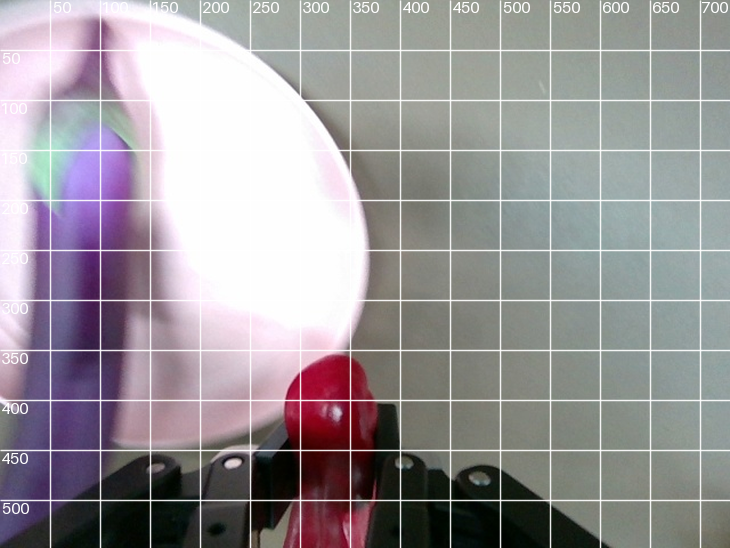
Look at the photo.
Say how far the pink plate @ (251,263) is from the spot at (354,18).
Around 12.2 cm, point to point.

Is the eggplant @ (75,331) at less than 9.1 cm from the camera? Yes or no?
no

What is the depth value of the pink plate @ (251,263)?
Maybe 22.1 cm.

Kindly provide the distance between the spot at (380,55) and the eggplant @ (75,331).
About 17.7 cm.

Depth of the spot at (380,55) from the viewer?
I'd estimate 20.2 cm.

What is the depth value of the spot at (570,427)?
Somewhere near 29.2 cm.

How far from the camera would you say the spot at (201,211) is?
Somewhere near 21.0 cm.

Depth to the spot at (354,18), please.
It's 19.6 cm away.

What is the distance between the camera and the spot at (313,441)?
12.1 cm or so.

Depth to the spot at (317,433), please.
Its depth is about 12.0 cm.

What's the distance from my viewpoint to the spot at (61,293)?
I'd say 17.4 cm.

